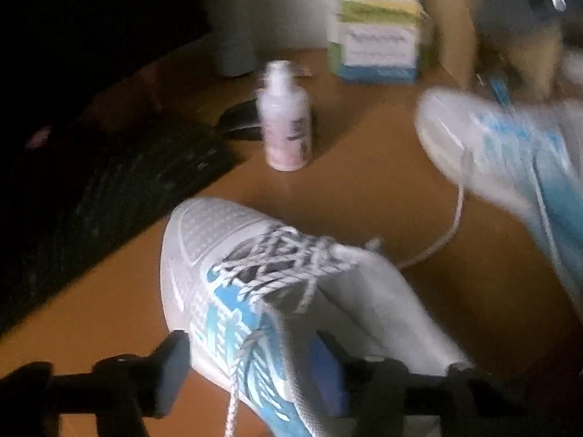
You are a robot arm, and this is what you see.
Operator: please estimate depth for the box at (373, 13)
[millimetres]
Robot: Depth: 406 mm.
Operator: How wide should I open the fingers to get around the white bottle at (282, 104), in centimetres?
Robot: My estimate is 4.5 cm.
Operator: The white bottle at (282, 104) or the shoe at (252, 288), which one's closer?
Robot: The shoe, it seems.
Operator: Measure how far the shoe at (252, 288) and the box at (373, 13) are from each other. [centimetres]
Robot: ~38.6 cm
